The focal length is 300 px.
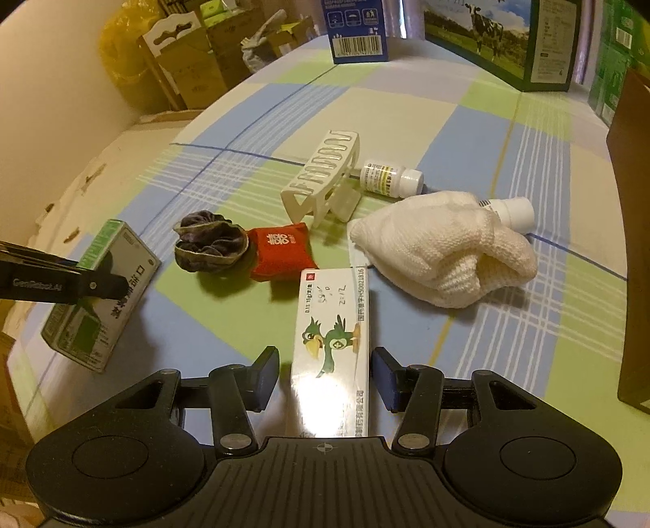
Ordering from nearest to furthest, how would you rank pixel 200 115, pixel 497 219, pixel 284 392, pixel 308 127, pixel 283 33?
pixel 497 219 → pixel 284 392 → pixel 308 127 → pixel 200 115 → pixel 283 33

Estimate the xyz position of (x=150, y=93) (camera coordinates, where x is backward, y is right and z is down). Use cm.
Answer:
(-108.9, -84.0, -90.9)

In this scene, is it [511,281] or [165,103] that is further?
[165,103]

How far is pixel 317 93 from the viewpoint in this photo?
1.181 ft

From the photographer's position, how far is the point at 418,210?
0.173 metres

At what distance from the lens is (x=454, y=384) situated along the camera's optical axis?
8.9cm

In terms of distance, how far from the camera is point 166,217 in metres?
0.281

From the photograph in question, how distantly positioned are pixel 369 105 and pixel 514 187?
19.8cm

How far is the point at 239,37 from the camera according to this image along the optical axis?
849mm

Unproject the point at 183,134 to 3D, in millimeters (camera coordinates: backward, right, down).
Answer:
(-379, -209, -217)

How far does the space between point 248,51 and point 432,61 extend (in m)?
0.790

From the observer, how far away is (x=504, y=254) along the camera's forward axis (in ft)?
0.455

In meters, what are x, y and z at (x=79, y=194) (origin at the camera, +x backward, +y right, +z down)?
(-1.012, -1.111, -0.397)

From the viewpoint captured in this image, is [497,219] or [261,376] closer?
[261,376]

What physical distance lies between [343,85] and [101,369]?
0.441 metres

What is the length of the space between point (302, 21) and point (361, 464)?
1.192 m

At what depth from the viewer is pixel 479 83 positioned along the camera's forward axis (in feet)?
1.064

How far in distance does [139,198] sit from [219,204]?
0.136 m

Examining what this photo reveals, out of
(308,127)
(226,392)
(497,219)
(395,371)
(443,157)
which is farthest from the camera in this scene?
(308,127)

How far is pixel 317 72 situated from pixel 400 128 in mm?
225

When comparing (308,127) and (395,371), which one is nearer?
(395,371)

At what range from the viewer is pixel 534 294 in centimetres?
17.2

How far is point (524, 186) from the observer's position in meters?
0.219
